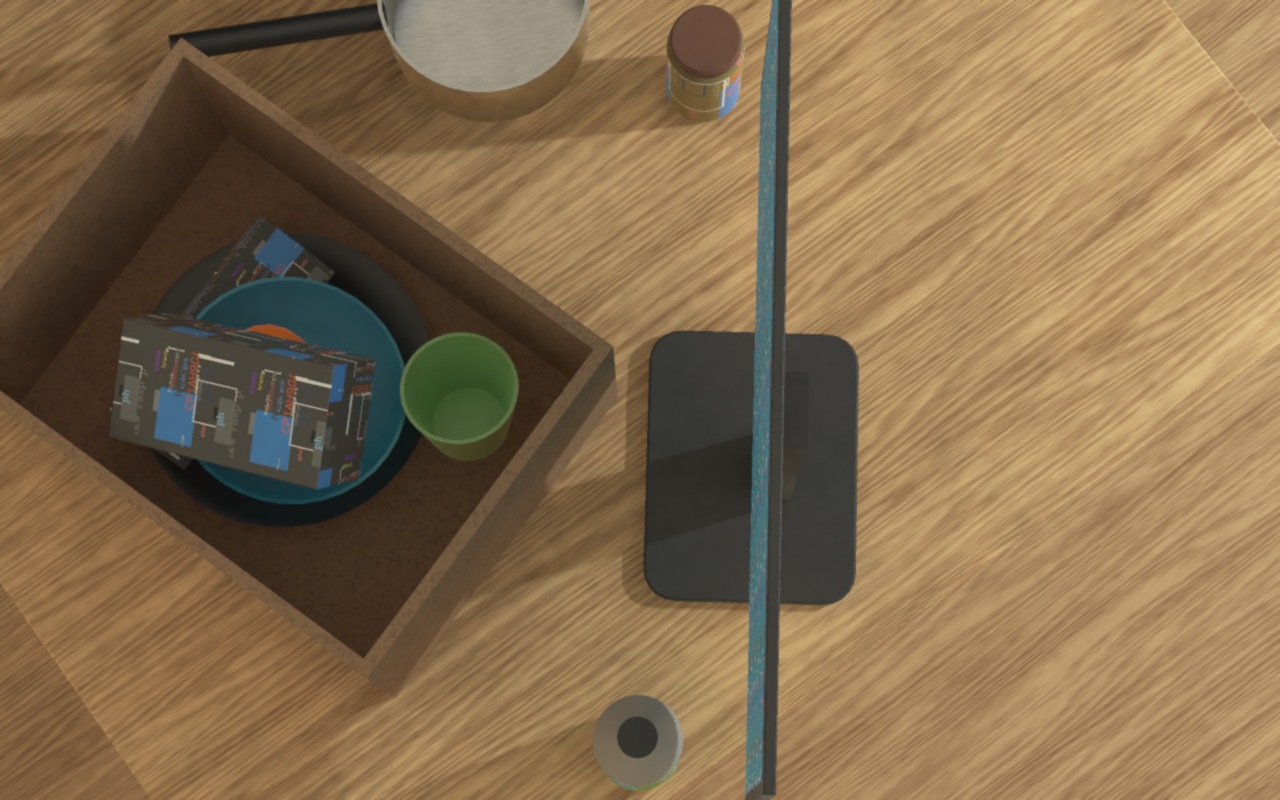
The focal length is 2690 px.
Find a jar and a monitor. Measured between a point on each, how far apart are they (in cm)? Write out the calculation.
Jar: pixel (704, 63), depth ≈ 209.6 cm
Monitor: pixel (720, 448), depth ≈ 216.9 cm
Gap in the image plane ≈ 30.1 cm
Depth gap = 216.9 - 209.6 = 7.3 cm
Total distance = sqrt(gap in the image plane^2 + depth gap^2) = sqrt(30.1^2 + 7.3^2) = 31.0 cm
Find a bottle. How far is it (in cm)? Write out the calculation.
Position in the image: (638, 742)
Opposite edges: (593, 743), (682, 743)
Apparent size = 682 - 593 = 89 px
Physical size ≈ 6.7 cm
Distance = focal length * physical size / apparent size = 2690 * 6.7 / 89 = 202.5 cm
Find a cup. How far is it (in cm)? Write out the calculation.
Position in the image: (461, 394)
Opposite edges: (419, 348), (506, 435)
Apparent size = sqrt((506 - 419)^2 + (435 - 348)^2) = 123 px
Physical size ≈ 9.6 cm
Distance = focal length * physical size / apparent size = 2690 * 9.6 / 123 = 210.0 cm
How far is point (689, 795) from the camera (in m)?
2.81
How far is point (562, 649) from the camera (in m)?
2.15
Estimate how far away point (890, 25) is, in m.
2.24
